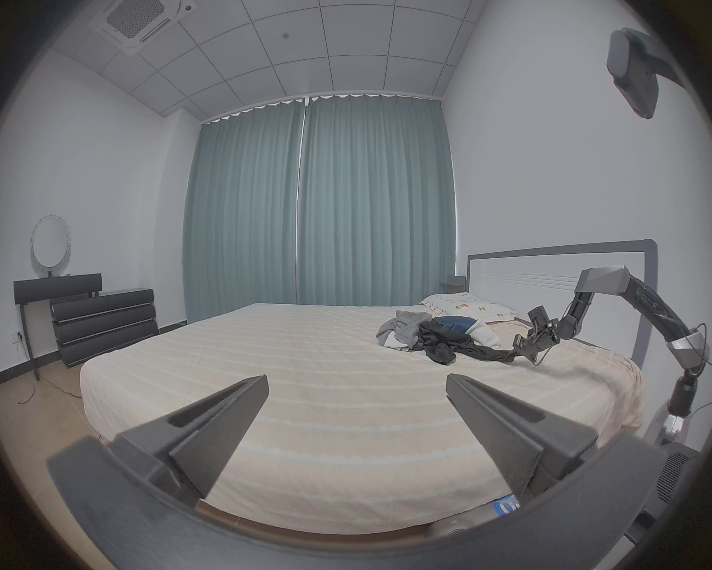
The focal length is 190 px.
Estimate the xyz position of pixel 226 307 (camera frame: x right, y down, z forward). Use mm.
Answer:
(-1542, 275, 2035)

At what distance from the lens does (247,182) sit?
6.236 feet

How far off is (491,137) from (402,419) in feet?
6.07

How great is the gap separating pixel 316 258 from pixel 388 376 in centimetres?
159.9

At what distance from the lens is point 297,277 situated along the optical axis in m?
1.97

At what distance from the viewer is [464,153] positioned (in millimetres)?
1510

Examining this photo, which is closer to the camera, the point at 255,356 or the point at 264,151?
the point at 255,356

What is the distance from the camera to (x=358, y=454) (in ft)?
0.89

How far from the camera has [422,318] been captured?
80.9 centimetres

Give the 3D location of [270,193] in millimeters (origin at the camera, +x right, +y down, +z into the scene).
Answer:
(-946, -1016, 1905)

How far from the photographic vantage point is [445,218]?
1.90 m

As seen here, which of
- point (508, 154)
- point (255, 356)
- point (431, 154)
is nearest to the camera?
point (255, 356)

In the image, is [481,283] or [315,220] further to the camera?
[315,220]

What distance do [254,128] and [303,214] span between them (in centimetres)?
142.5

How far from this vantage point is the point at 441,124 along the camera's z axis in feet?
5.82

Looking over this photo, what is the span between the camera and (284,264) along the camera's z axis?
6.452 feet

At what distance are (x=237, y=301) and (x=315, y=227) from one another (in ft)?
4.11

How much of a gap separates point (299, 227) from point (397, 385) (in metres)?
1.83

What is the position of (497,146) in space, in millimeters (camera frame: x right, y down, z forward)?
(1049, -1019, 1021)

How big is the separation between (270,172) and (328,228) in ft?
3.21

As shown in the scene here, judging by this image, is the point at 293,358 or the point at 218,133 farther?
the point at 218,133

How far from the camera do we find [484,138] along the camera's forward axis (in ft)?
3.75

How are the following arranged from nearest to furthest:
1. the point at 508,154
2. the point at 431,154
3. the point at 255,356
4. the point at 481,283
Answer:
1. the point at 255,356
2. the point at 508,154
3. the point at 481,283
4. the point at 431,154
